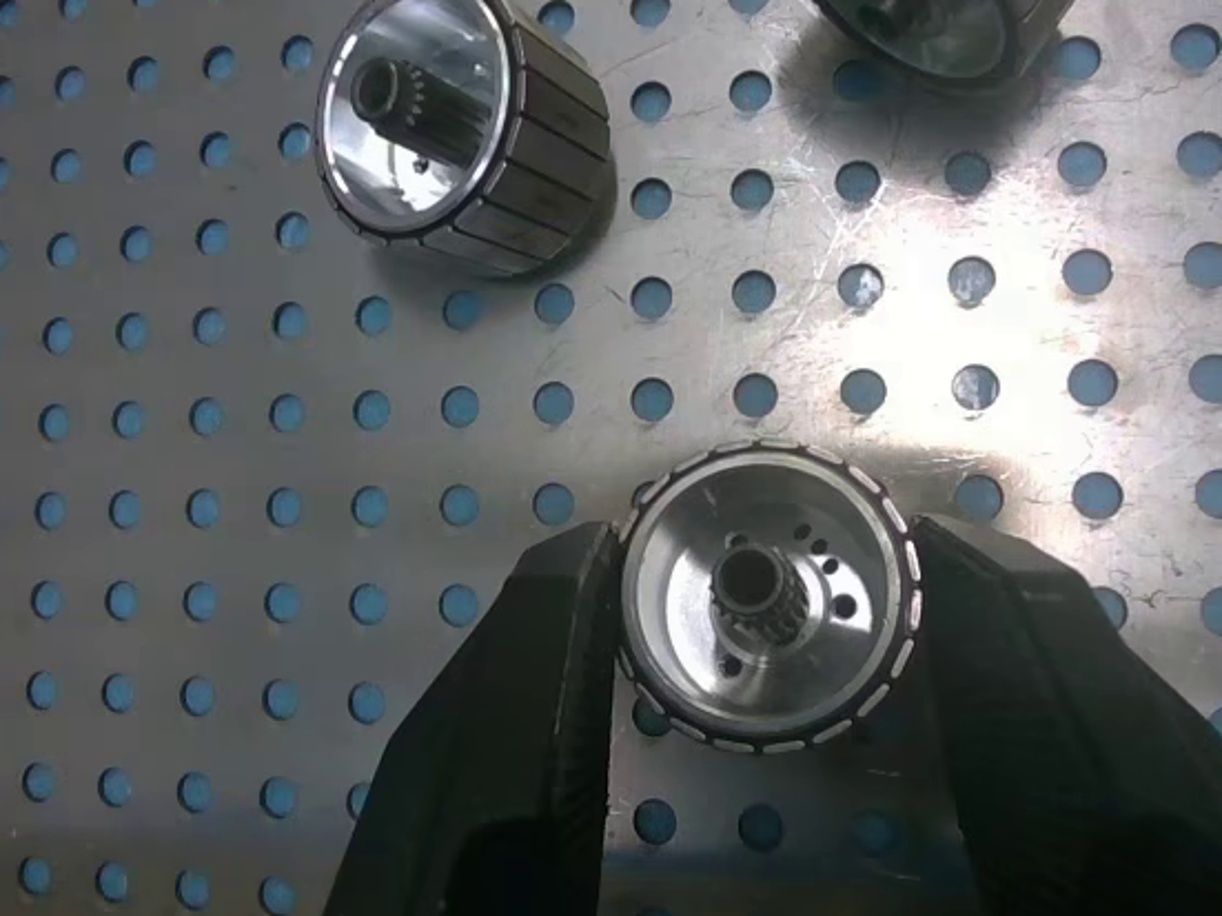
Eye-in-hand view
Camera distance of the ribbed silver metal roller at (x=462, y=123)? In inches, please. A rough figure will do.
Around 5 inches.
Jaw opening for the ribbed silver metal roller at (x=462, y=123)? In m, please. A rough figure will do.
Something like 0.04 meters.
